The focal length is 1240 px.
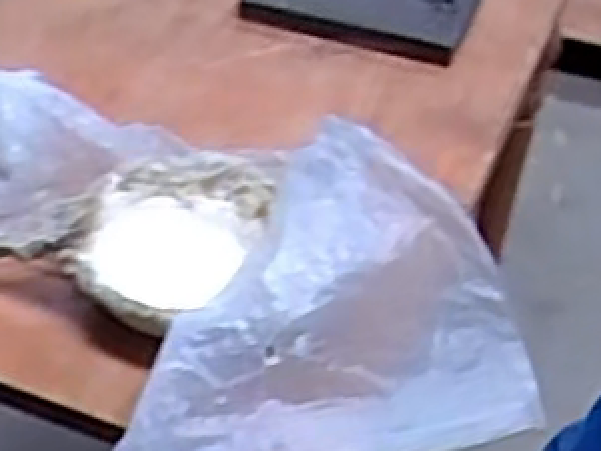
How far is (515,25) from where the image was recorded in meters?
1.483

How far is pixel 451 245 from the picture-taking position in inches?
41.08

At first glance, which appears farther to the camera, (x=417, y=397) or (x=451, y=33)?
(x=451, y=33)

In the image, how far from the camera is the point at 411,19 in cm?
143.3

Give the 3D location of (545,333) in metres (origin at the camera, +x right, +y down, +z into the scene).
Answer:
(0.460, 0.204, 2.389)

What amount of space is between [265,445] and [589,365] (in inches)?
62.79

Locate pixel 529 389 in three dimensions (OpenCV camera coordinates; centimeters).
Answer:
(18.7, 13.5, 103.6)

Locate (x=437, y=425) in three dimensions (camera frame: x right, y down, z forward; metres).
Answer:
(0.106, 0.155, 0.974)

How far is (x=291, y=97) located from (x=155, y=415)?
21.09 inches

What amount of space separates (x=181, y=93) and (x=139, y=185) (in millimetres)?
273

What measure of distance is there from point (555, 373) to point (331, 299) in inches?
59.76

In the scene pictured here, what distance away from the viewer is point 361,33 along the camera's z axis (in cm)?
141.8

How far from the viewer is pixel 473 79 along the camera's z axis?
1.373 m

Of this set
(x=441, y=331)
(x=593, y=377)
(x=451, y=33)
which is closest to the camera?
(x=441, y=331)

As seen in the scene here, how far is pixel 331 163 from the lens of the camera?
103.5cm

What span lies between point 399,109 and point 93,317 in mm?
447

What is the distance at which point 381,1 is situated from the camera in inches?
56.96

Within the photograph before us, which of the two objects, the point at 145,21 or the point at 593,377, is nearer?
the point at 145,21

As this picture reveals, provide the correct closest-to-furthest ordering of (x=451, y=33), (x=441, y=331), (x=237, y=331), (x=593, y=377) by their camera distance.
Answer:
1. (x=237, y=331)
2. (x=441, y=331)
3. (x=451, y=33)
4. (x=593, y=377)

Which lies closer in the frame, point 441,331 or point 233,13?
point 441,331

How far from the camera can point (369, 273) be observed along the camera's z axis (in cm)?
97.9

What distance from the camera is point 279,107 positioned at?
133.6cm

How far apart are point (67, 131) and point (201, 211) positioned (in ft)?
0.468
